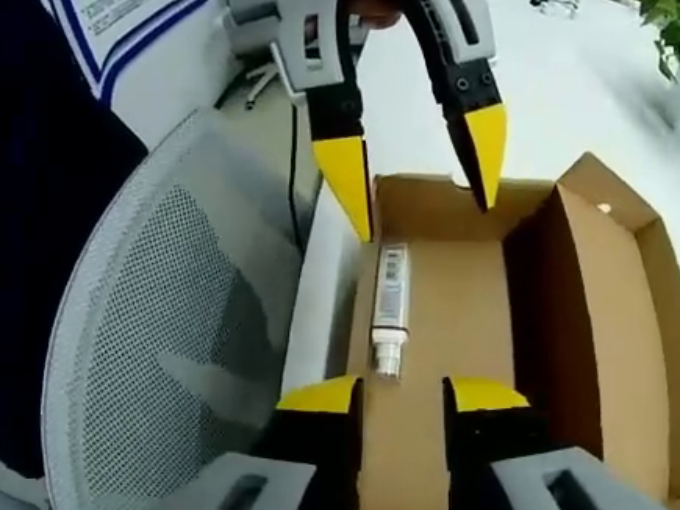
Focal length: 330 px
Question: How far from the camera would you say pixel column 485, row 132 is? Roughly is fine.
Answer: approx. 0.12 m

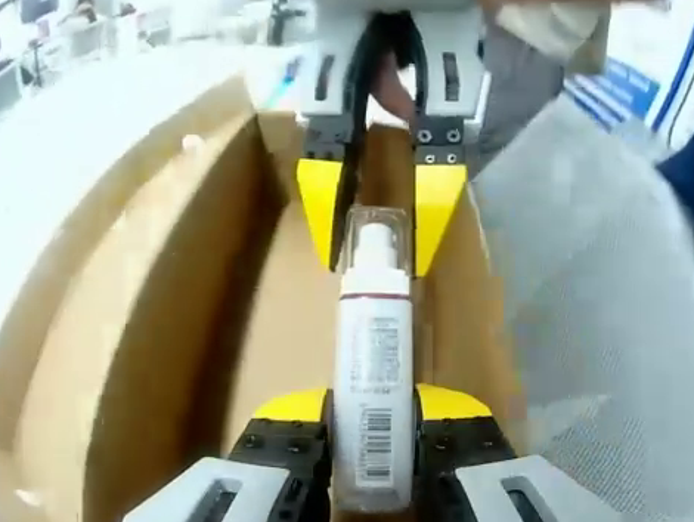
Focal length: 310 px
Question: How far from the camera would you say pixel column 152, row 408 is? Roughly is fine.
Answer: approx. 0.12 m

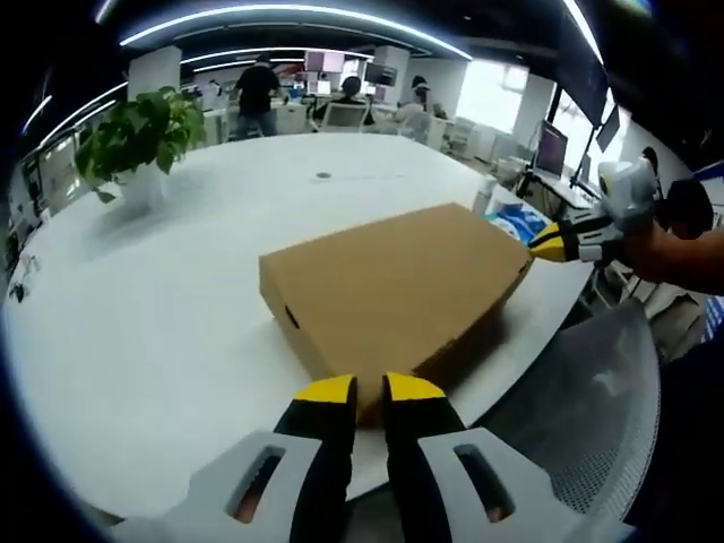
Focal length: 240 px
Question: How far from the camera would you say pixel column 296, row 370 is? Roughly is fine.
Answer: approx. 0.22 m

